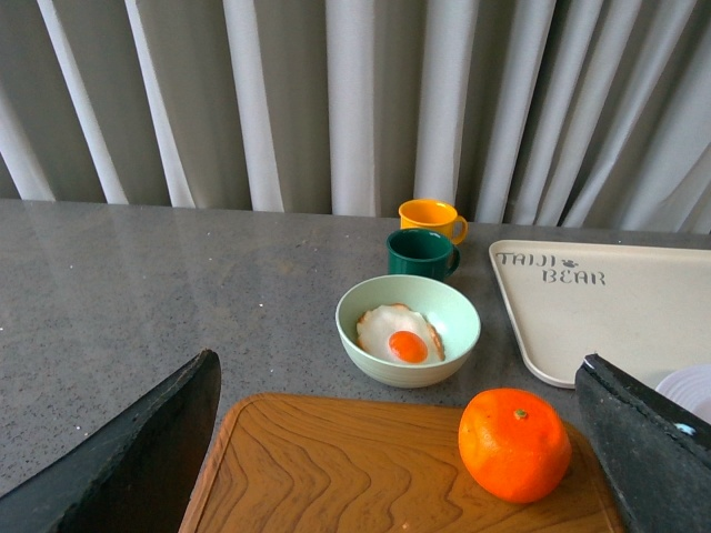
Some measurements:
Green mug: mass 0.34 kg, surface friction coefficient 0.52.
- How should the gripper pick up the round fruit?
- Gently, around its sides, without squeezing hard
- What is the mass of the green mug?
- 0.34 kg
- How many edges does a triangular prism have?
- A triangular prism has nine edges.
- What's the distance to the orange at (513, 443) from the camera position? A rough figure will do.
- 27 cm
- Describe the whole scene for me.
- A speckled grey tabletop stands in front of pale, pleated curtains. On it are a brown wood-grained board with an orange fruit, a pale green bowl holding a fried egg, a green mug, a yellow mug and a cream tray with lettering. Part of a white ridged item shows at the right, and two dark gripper fingers reach in from the lower corners.
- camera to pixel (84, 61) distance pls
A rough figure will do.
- 59 cm
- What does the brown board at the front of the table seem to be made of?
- Wood, or something wood-grained
